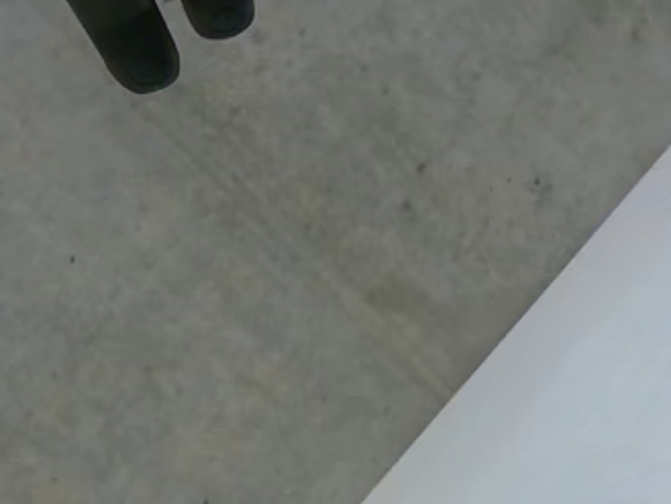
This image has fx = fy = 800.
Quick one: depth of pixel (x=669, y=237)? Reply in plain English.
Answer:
Maybe 581 mm.
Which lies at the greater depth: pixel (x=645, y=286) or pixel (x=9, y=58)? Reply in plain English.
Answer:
Pixel (x=9, y=58) is more distant.
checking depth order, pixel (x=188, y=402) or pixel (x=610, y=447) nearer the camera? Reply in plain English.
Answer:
I'd say pixel (x=610, y=447).
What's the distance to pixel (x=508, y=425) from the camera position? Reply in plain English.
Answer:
Estimated at 553 mm.
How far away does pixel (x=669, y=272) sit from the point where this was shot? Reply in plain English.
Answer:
Roughly 527 mm from the viewpoint.
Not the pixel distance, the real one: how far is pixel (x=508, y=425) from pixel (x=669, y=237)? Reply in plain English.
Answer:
It comes to 190 mm.
